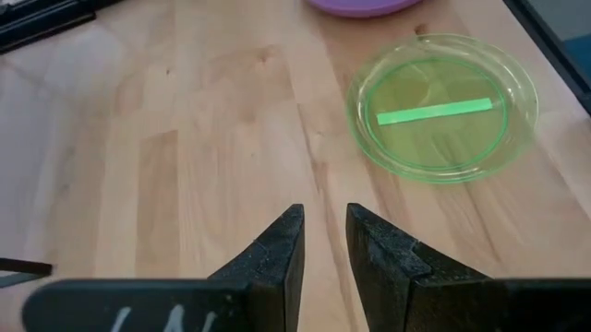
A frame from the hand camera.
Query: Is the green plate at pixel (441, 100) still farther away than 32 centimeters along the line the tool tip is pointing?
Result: nope
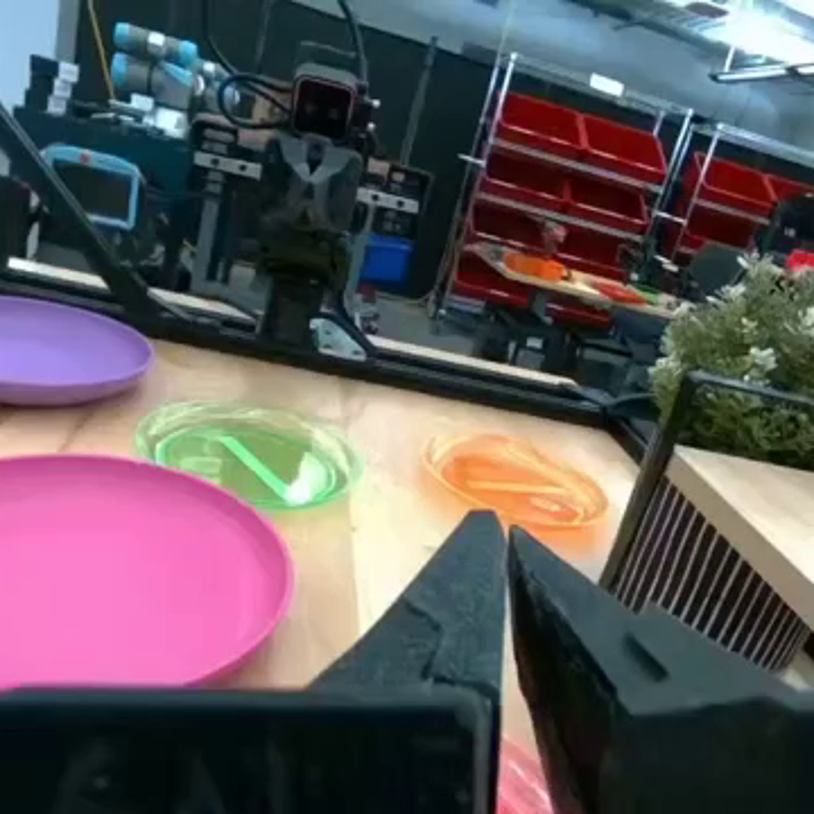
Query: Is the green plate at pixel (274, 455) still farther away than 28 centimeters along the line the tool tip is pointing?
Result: yep
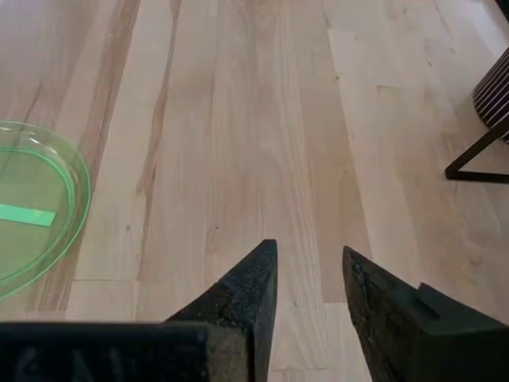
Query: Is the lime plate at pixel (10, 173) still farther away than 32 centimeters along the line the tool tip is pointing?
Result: nope
